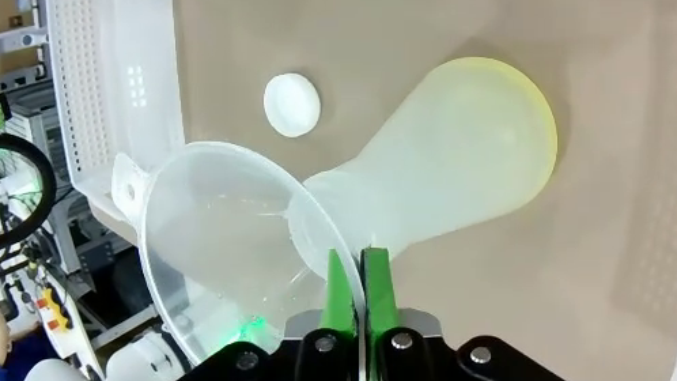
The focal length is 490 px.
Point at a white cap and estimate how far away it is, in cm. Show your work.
Pixel: (291, 101)
Opposite edges: (292, 74), (292, 136)
Span in the image = 136 - 74 = 62 px
Actual span ≈ 5.4 cm
Depth = focal length · actual span / span in the image = 490 · 5.4 / 62 = 42.7 cm
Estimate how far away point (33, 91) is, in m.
1.708
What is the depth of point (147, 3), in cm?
45.0
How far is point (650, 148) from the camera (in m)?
0.253
